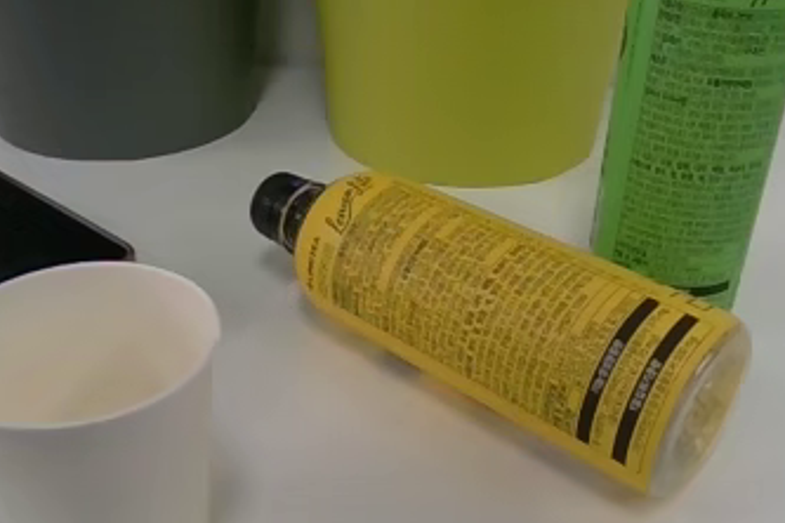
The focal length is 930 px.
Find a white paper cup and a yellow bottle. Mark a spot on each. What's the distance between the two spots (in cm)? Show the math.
White paper cup: at (24, 385), depth ≈ 25.8 cm
Yellow bottle: at (642, 385), depth ≈ 27.4 cm
Offset in the image plane ≈ 17.7 cm
Depth offset = 27.4 − 25.8 = 1.6 cm
Distance = √(offset in the image plane² + depth offset²) = √(17.7² + 1.6²) = 17.8 cm
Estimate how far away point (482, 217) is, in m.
0.328
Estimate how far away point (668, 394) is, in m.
0.268
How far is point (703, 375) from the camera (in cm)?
26.9
